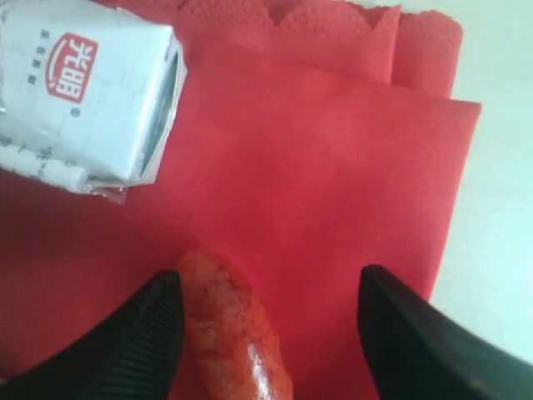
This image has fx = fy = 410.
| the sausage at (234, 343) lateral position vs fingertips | 1.1 cm to the left |
